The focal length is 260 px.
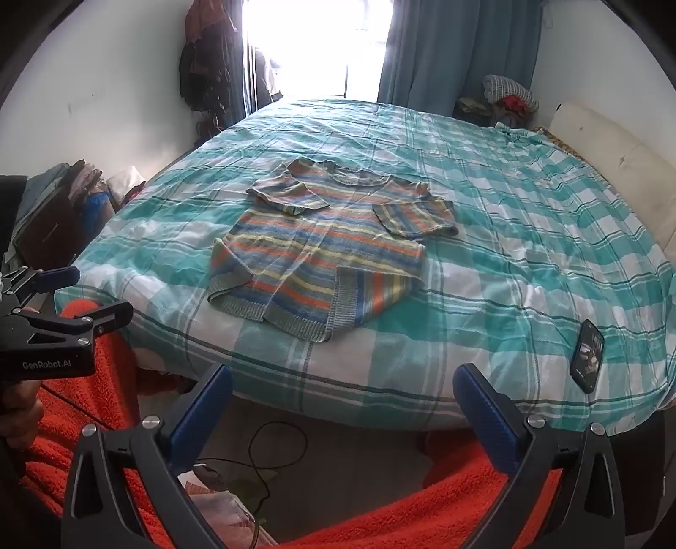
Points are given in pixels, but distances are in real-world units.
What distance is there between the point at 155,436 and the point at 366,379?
10.15 inches

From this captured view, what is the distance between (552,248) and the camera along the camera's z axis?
0.508 metres

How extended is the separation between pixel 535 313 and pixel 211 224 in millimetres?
624

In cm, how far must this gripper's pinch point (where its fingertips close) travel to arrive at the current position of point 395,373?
18.9

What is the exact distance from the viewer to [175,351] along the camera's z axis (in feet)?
1.033

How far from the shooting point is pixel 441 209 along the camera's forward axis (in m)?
0.531

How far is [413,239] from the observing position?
1.514 feet

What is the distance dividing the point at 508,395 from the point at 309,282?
0.319 metres

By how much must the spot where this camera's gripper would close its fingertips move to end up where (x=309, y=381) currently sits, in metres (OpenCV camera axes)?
(-0.036, 0.072, 0.166)

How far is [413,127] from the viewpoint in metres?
1.043

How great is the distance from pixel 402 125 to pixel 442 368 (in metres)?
1.166

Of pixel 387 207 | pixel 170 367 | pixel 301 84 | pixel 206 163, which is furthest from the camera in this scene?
pixel 301 84

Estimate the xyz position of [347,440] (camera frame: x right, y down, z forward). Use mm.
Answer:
(20, 409, 628)

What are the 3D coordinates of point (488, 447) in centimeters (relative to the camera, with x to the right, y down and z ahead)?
(5.8, 6.2, 7.6)

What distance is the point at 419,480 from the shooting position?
55.2 cm

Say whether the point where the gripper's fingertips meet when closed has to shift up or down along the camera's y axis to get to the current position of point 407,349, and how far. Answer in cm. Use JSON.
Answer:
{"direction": "down", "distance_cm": 3.7}

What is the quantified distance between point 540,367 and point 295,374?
0.346 m

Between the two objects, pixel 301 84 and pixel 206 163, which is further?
pixel 301 84

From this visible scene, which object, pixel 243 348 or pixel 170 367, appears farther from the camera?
pixel 170 367

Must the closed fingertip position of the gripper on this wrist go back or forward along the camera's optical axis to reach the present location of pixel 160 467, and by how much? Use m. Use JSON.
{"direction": "back", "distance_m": 0.082}

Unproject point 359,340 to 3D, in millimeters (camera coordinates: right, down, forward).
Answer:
(24, 62, 314)

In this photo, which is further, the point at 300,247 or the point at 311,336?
the point at 300,247

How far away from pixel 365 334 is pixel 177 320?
0.258m

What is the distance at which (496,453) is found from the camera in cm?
6.9

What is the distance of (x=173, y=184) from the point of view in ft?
1.922

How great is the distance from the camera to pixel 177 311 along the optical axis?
31.9 centimetres

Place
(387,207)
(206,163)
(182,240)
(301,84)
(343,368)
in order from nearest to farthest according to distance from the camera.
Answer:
(343,368) → (182,240) → (387,207) → (206,163) → (301,84)
